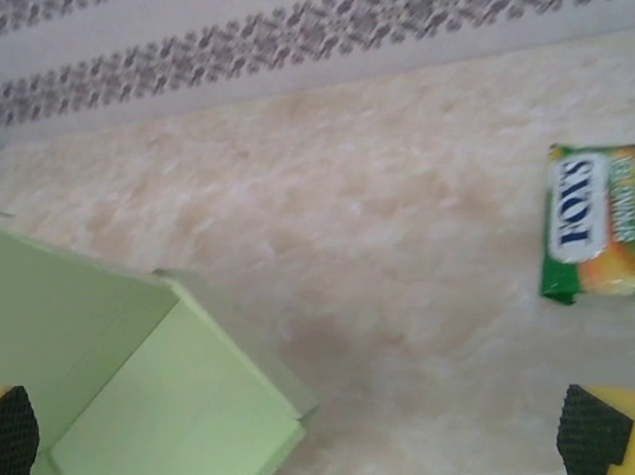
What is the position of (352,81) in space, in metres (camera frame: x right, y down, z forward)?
(0.040, -0.182, 0.629)

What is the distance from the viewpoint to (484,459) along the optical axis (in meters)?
0.306

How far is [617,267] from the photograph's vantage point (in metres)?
0.333

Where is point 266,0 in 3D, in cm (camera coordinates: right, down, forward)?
(-5.6, -25.7, 57.7)

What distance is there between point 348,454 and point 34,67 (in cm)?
67.8

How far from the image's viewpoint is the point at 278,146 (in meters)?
0.588

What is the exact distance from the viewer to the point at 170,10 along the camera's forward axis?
613 mm

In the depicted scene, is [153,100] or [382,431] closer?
[382,431]

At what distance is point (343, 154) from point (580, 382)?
0.987 ft

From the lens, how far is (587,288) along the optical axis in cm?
33.8

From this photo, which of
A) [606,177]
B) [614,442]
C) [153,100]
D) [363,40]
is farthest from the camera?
[153,100]

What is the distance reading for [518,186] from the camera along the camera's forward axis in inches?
16.94

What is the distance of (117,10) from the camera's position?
24.77 inches

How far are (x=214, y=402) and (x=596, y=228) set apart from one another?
25.6cm

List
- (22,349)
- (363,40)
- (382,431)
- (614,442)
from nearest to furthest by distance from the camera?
(614,442) → (22,349) → (382,431) → (363,40)

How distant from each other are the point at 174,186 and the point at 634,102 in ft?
1.484

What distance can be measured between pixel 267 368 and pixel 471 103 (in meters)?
0.363

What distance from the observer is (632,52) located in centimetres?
49.1

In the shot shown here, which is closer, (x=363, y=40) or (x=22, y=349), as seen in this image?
(x=22, y=349)

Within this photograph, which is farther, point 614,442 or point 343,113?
point 343,113

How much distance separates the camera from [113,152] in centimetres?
72.3

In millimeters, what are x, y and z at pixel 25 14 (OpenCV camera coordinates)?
(-372, -284, 663)

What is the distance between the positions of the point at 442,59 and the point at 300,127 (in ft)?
0.555
